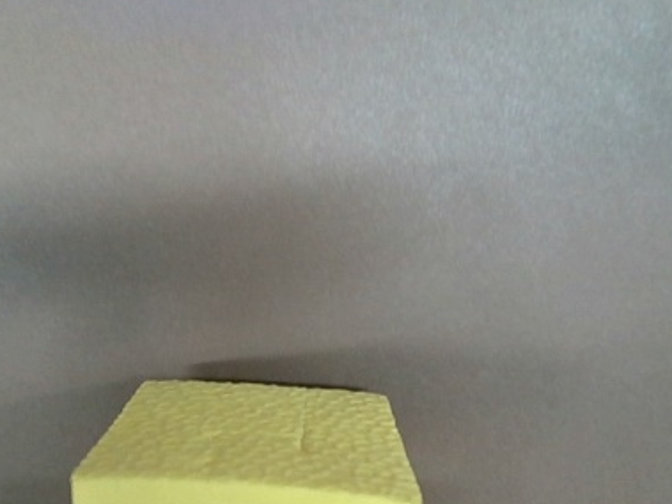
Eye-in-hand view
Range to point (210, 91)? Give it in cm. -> 16.9 cm
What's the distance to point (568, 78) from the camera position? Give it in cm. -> 17.2 cm
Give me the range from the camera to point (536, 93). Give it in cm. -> 17.2 cm
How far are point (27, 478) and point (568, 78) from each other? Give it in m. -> 0.173 m
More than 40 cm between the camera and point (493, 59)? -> nope
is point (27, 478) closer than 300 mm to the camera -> yep
